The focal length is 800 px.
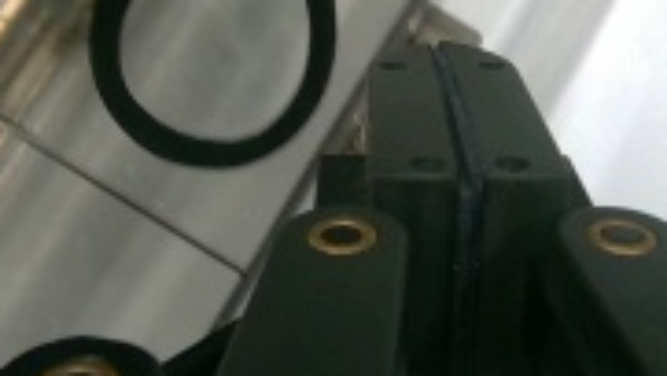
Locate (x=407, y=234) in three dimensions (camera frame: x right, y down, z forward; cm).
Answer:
(0.7, 0.4, 7.7)

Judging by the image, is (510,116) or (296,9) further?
(296,9)

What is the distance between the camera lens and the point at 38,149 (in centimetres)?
18.3

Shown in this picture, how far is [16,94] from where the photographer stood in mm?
178

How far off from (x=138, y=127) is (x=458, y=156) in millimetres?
110

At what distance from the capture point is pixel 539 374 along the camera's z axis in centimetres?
8.5

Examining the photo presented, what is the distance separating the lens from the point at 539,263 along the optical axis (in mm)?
81

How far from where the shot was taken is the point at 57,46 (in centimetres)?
18.0

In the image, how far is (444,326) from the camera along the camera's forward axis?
0.286 ft

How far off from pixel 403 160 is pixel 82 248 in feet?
0.367

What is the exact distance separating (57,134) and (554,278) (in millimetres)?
136

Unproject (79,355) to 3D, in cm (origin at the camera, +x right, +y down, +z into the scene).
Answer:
(-2.0, 1.3, 6.6)

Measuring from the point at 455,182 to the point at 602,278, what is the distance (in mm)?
19

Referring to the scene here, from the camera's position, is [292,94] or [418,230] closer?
[418,230]

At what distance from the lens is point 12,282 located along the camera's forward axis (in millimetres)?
178

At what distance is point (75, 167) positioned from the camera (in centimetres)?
18.2

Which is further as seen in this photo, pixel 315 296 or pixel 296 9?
pixel 296 9
